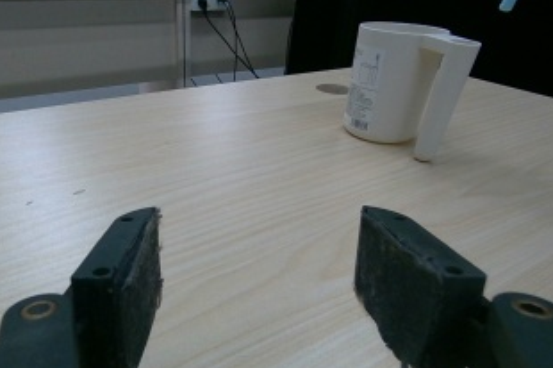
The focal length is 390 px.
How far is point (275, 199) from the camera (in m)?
0.277
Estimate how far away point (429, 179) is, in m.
0.309
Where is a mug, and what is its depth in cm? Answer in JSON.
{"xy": [412, 59], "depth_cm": 31.6}
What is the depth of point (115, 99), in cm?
44.9
